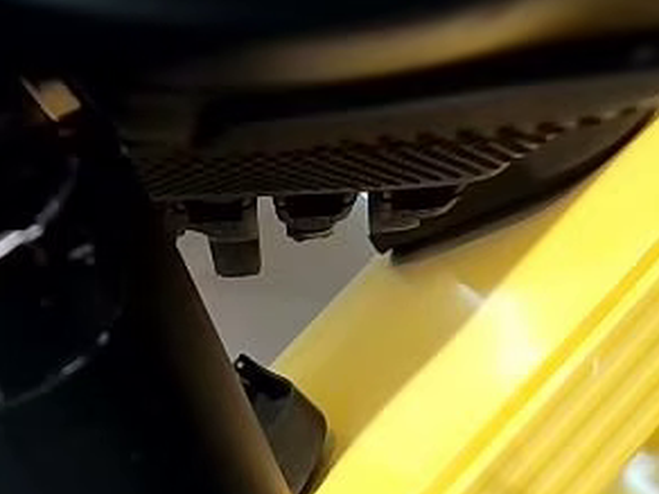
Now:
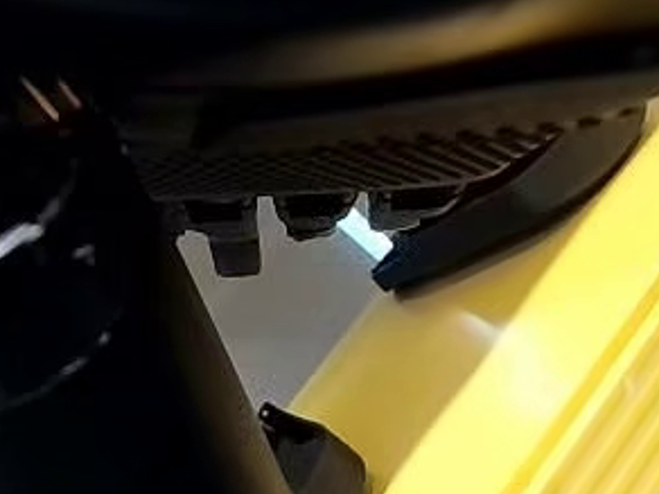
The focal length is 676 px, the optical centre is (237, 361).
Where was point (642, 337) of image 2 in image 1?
[617, 314]
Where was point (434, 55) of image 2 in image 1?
on the gripper
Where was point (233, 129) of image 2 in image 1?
on the gripper
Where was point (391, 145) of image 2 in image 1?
on the gripper
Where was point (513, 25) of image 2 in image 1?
on the gripper
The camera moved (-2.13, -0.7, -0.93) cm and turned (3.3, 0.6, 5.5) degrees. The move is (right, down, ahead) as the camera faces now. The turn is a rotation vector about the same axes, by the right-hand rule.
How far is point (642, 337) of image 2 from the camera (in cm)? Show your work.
Same point in image 1: (617, 314)
Lens distortion: small
Without the rotation = (617, 314) rotated by (-3.3, -0.6, -5.5) degrees = (602, 318)
Shift in x = 602 - 642 = -40 px
Pixels from centre = 602 - 237 = 365 px
Depth = (focal length * move right - pixels from centre * move ahead) / shift = (676 * (-2.13) - 365 * (-0.93)) / (-40) = (-1439.88 - (-339.45)) / (-40) = -1100.43 / (-40) = 27.5 cm
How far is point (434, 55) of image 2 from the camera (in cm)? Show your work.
Same point in image 1: it moves with the camera, so can't triangulate
Depth ≈ 5.2 cm
